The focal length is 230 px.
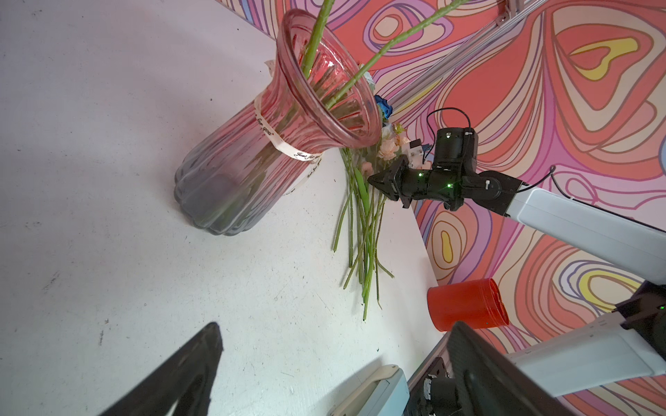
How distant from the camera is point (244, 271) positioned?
0.945ft

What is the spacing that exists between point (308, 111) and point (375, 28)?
61.8 cm

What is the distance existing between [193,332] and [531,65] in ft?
3.016

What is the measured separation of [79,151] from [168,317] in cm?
16.6

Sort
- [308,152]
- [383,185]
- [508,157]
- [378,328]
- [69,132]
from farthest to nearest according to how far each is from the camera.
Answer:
[508,157], [383,185], [378,328], [69,132], [308,152]

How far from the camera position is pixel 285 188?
23.0 cm

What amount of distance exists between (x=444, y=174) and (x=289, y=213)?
0.290m

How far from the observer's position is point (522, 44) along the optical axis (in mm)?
649

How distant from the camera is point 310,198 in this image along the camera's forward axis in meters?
0.424

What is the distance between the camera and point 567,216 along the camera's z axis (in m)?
0.335

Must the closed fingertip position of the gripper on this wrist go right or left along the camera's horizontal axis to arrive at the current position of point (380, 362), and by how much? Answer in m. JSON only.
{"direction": "right", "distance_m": 0.079}

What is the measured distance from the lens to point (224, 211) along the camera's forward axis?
0.760ft

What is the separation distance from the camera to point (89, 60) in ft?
0.808

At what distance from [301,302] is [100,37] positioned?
38.4 centimetres

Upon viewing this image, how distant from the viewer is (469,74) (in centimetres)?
73.3

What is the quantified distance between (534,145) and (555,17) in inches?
12.35

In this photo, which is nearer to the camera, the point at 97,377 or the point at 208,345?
the point at 208,345

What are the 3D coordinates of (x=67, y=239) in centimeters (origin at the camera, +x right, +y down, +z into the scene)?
(-22.1, 2.7, 19.1)

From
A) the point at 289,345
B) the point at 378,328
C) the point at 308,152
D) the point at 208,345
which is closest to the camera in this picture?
the point at 208,345

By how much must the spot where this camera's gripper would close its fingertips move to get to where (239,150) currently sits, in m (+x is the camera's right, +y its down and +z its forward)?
(-0.079, -0.093, 0.101)

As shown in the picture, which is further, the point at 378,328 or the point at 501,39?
the point at 501,39

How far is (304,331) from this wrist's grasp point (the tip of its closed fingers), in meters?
0.256

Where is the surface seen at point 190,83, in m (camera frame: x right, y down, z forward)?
(-0.204, -0.159, 0.326)

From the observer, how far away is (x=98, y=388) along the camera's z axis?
0.177m

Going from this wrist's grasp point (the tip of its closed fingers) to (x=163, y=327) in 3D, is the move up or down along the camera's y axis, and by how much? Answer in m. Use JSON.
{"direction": "down", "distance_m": 0.056}

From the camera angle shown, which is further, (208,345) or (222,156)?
(222,156)

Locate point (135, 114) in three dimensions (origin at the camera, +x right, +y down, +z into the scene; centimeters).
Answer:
(-22.4, -9.4, 26.0)
